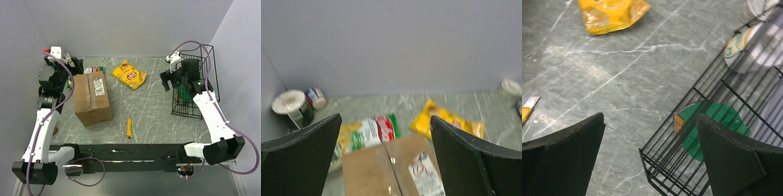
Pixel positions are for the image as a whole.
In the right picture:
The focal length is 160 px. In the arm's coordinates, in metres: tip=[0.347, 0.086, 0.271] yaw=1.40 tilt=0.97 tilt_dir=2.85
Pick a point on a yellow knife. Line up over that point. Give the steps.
Yellow knife: at (528, 106)
Where the gripper would land: (637, 112)
Gap right in the image ~ -0.250 m
Gap up in the image ~ 0.015 m
Image right, in the arm's axes = (cos(yaw), sin(yaw)) = (cos(1.40), sin(1.40)) = (0.170, 0.985)
Image up, in the arm's axes = (-sin(yaw), cos(yaw)) = (-0.985, 0.170)
Move = gap right * image right + gap up * image up = -0.250 * (0.170, 0.985) + 0.015 * (-0.985, 0.170) = (-0.057, -0.244) m
Goal = tip + move = (0.347, 0.086) + (-0.057, -0.244) = (0.290, -0.158) m
Distance to move = sqrt((-0.057)**2 + (-0.244)**2) = 0.251 m
Lined up already (within 0.02 m)? 0.251 >= 0.02, so no
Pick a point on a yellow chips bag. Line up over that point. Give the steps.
Yellow chips bag: at (611, 14)
Where the gripper would land: (637, 112)
Gap right in the image ~ -0.066 m
Gap up in the image ~ 0.236 m
Image right, in the arm's axes = (cos(yaw), sin(yaw)) = (cos(1.40), sin(1.40)) = (0.170, 0.985)
Image up, in the arm's axes = (-sin(yaw), cos(yaw)) = (-0.985, 0.170)
Move = gap right * image right + gap up * image up = -0.066 * (0.170, 0.985) + 0.236 * (-0.985, 0.170) = (-0.244, -0.025) m
Goal = tip + move = (0.347, 0.086) + (-0.244, -0.025) = (0.103, 0.061) m
Distance to move = sqrt((-0.244)**2 + (-0.025)**2) = 0.245 m
Lined up already (within 0.02 m)? 0.245 >= 0.02, so no
